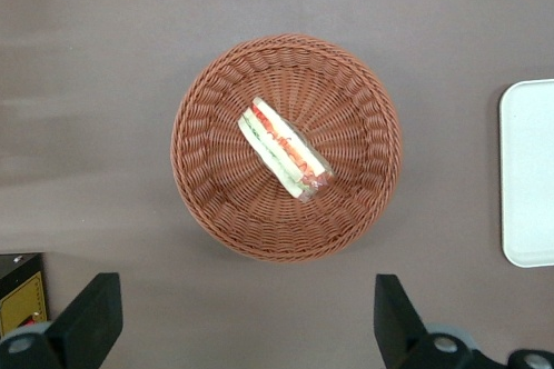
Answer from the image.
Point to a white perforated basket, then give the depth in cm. not visible
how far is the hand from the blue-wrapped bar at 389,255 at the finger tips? not in view
